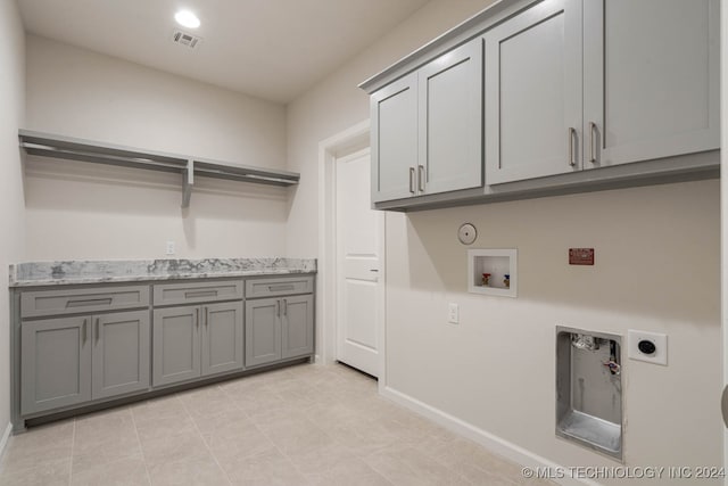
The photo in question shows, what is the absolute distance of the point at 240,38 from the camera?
2904 millimetres

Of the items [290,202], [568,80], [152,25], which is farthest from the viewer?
[290,202]

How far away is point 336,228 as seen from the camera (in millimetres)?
3617

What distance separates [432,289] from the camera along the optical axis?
242 centimetres

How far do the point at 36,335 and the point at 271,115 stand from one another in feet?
9.27

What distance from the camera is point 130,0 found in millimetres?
2473

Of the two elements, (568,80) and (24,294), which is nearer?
(568,80)

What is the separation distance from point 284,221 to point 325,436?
247cm

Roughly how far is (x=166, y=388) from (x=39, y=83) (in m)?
2.53

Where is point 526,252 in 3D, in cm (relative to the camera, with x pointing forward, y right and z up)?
(192, 84, -5)

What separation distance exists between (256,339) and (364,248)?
1.24 m

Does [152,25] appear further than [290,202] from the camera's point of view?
No

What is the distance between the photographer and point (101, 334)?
256 cm

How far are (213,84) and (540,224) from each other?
3328 mm

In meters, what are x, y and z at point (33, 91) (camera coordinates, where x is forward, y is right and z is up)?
(2.83, -2.51, 1.15)

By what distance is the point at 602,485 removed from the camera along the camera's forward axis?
1.64m

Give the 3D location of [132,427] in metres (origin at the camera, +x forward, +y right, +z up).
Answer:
(2.35, -1.46, -1.16)

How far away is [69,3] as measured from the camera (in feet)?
8.20

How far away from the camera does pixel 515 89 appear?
1.65 meters

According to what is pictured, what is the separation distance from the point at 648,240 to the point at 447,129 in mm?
1026

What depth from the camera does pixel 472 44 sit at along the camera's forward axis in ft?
5.99

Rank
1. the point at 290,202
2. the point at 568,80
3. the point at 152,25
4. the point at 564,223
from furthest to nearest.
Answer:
the point at 290,202 > the point at 152,25 > the point at 564,223 > the point at 568,80

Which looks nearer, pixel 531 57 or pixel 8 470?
pixel 531 57
